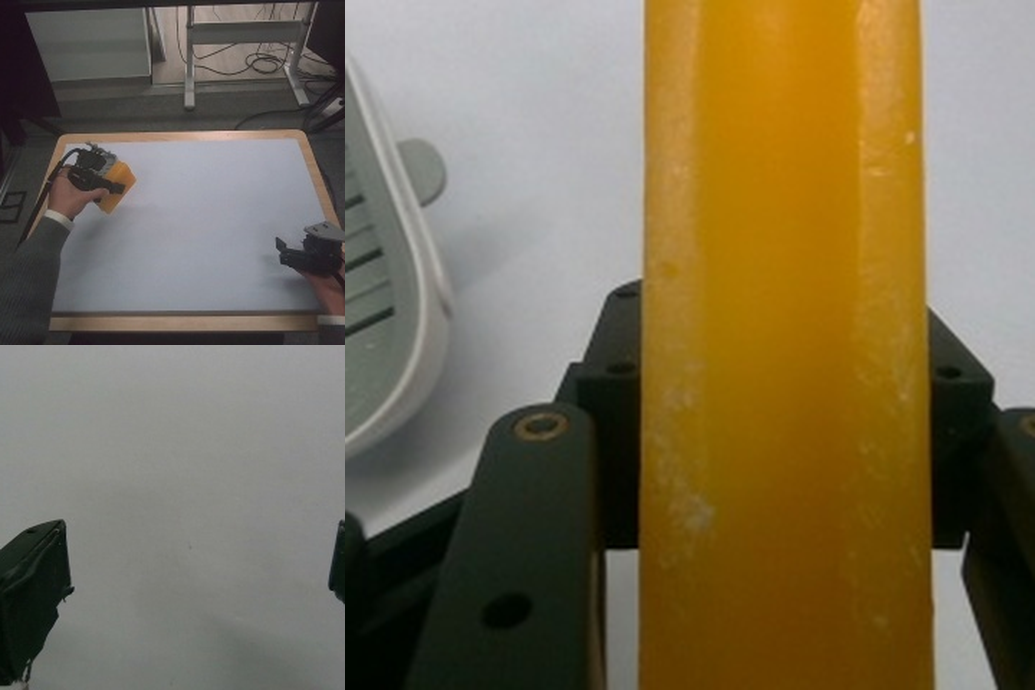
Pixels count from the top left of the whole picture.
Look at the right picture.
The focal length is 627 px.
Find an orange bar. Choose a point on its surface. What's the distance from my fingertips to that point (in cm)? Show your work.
Where the fingertips would meet: at (746, 318), depth ≈ 10.8 cm
Orange bar: at (786, 346), depth ≈ 7.1 cm
Ahead = object depth − fingertip depth = 7.1 − 10.8 = -3.7 cm
Right of the fingertips ≈ 0.3 cm
Down from the fingertips ≈ 0.5 cm
Total distance = √(ahead² + right² + down²) = √((-3.7)² + 0.3² + 0.5²) = 3.7 cm
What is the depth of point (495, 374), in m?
0.200
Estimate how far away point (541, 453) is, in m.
0.072
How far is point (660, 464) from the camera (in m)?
0.073
